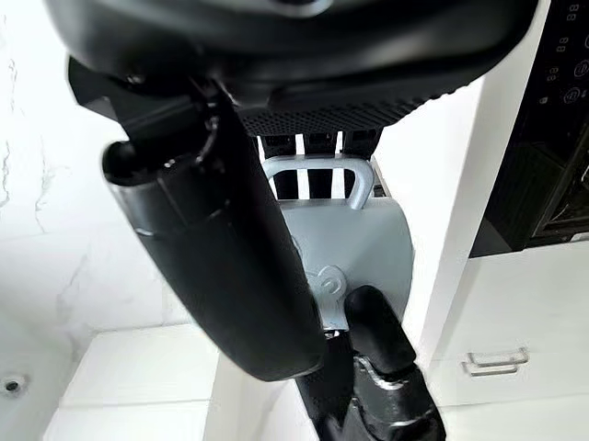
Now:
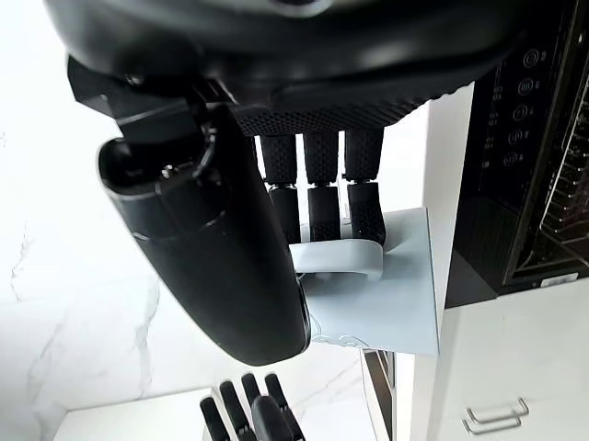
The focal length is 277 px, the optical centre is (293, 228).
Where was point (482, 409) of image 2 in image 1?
[482, 354]
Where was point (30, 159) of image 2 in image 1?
[43, 85]
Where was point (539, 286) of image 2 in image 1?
[569, 240]
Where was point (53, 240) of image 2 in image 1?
[73, 173]
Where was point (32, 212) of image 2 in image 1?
[49, 143]
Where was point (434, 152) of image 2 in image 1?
[495, 81]
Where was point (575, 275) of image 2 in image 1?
out of view
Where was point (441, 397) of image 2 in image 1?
[445, 339]
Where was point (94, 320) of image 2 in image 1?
[117, 253]
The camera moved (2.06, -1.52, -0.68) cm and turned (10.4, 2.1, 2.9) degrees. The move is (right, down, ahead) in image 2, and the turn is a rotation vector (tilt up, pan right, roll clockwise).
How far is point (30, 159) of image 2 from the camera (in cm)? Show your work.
In image 1: (43, 85)
Lens distortion: small
Corrected for the turn = (43, 85) rotated by (-10.4, -2.1, -2.9) degrees = (37, 152)
Shift in x = 37 − 30 = 7 px, too small to triangulate
Depth ≈ 67.8 cm
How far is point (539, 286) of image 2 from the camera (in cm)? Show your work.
In image 1: (569, 240)
Lens distortion: small
Corrected for the turn = (569, 240) rotated by (-10.4, -2.1, -2.9) degrees = (556, 276)
Shift in x = 556 − 539 = 17 px
Pixels from centre = 556 − 293 = 263 px
Depth = (focal length × move right − pixels from centre × move ahead) ÷ shift = (277 × 2.06 − 263 × (-0.68)) ÷ 17 = (570.62 − (-178.84)) ÷ 17 = 749.46 ÷ 17 = 44.1 cm
